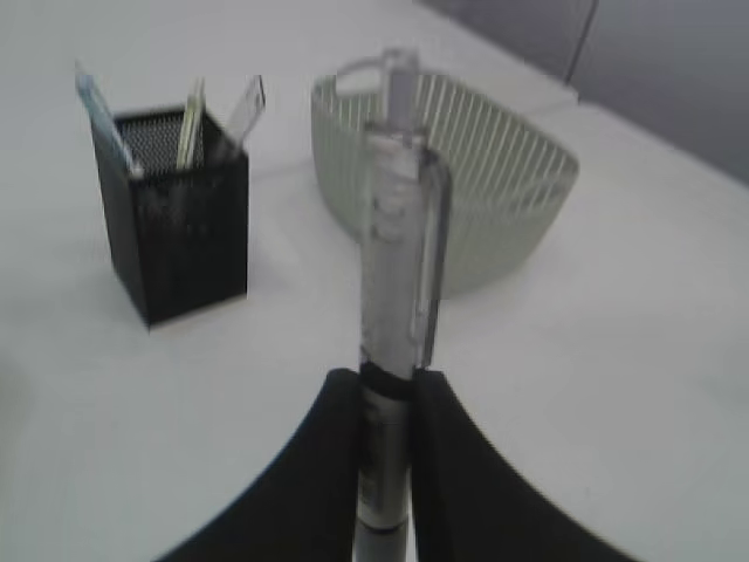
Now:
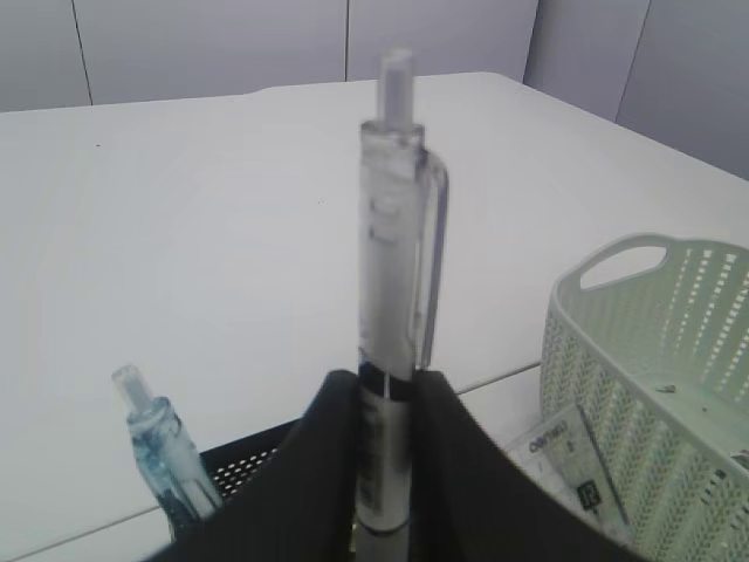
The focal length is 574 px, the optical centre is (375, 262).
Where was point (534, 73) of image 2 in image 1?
out of view
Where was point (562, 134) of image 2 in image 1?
[393, 30]
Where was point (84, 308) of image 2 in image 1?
[17, 125]
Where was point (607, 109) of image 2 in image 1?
[449, 17]
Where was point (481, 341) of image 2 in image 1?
[295, 149]
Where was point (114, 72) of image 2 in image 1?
out of view
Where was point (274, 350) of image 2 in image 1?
hidden
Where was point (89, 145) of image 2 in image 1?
out of view
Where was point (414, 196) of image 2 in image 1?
moved
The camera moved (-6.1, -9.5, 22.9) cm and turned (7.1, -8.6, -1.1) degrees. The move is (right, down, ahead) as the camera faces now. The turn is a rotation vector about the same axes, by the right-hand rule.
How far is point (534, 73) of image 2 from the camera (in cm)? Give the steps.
Match in image 1: out of view, so can't triangulate
Depth by eye ≈ 116.9 cm
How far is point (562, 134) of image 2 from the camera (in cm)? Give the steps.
Match in image 1: (393, 30)
Lens distortion: small
Corrected for the turn = (393, 30) rotated by (-7.1, 8.6, 1.1) degrees = (482, 107)
Shift in x = 482 − 562 = -80 px
Pixels from centre = 482 − 375 = 107 px
Depth = (focal length × move right − pixels from centre × move ahead) / shift = (574 × (-6.1) − 107 × 22.9) / (-80) = (-3501.4 − 2450.3) / (-80) = -5951.7 / (-80) = 74.4 cm
